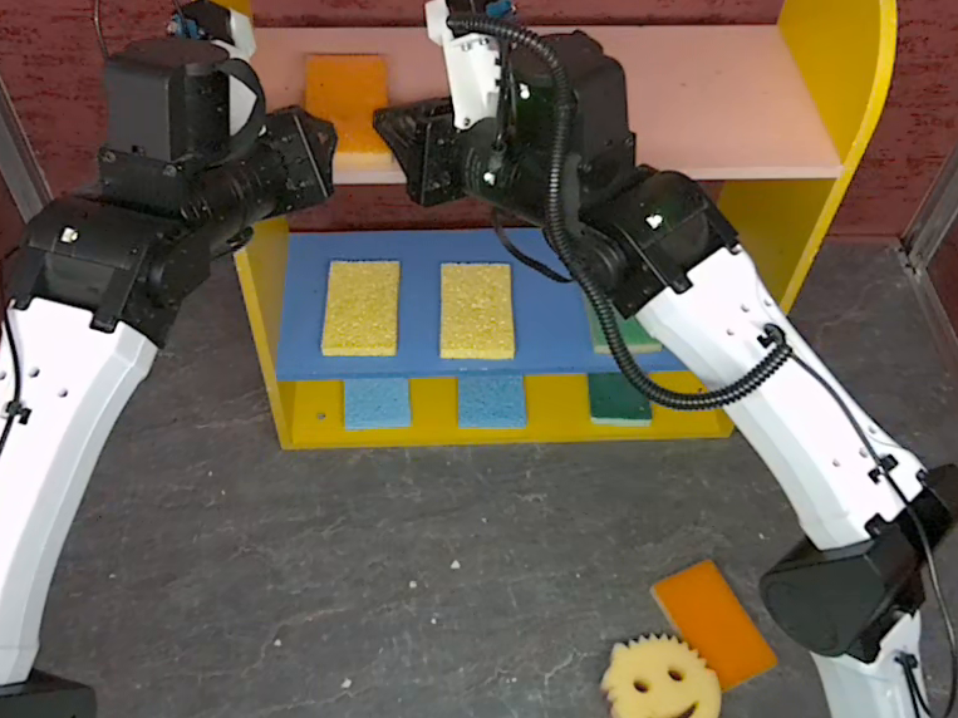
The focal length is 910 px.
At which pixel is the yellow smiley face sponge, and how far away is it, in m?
(658, 693), 0.826 m
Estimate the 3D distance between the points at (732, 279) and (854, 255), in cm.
79.4
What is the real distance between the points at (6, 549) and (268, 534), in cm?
55.5
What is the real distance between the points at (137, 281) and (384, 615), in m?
0.55
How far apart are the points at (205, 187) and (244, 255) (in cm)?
24.4
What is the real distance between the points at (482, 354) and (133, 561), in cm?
41.8
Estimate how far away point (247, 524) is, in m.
0.97
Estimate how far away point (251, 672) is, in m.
0.87
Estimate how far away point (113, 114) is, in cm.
48.8
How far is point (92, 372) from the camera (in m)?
0.45
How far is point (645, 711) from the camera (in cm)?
82.1
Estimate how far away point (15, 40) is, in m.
1.05
